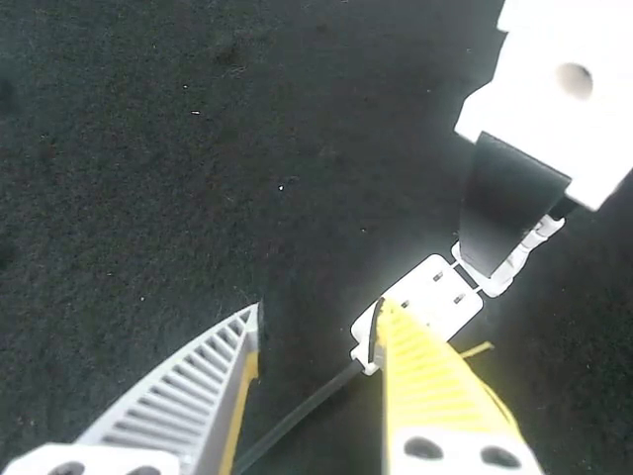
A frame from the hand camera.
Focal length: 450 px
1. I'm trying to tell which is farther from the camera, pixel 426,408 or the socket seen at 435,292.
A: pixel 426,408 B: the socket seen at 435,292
B
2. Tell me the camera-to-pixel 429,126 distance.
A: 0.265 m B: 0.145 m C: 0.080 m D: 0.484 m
A
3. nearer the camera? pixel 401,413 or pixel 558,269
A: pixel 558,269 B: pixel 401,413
B
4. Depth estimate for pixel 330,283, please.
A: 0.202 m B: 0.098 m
A
